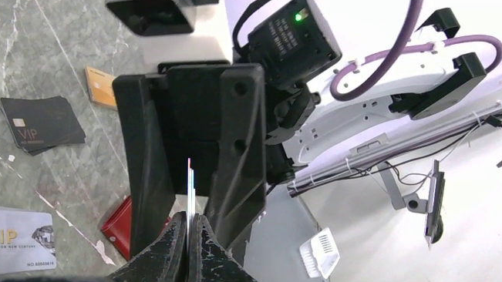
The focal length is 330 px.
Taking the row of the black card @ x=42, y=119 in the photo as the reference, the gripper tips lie below it.
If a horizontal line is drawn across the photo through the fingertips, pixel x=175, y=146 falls above it.
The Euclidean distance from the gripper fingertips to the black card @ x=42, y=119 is 28.2cm.
